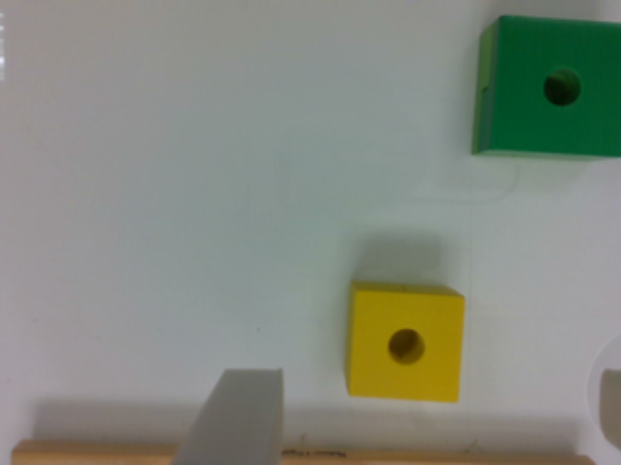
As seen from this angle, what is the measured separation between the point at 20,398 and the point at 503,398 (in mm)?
216

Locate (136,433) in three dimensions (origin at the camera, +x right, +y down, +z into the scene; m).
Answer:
(-0.079, 0.091, 0.269)

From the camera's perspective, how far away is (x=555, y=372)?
0.887 ft

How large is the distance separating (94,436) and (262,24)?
0.198 metres

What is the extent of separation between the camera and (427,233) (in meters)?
0.268

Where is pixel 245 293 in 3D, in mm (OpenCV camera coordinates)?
(-30, 28, 267)

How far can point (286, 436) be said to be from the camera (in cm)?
27.0

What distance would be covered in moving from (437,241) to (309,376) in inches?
3.32

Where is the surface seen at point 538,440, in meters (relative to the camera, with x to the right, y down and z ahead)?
(0.102, 0.095, 0.272)

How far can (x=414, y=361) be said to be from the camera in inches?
9.52

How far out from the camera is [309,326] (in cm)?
26.8

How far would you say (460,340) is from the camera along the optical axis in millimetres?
239

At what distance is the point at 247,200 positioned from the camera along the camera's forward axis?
0.266m

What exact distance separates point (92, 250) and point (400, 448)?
0.164 m

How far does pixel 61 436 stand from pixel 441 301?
178 mm

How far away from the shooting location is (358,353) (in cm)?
24.1

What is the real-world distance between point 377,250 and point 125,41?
0.473ft

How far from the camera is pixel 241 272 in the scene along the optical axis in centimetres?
26.7
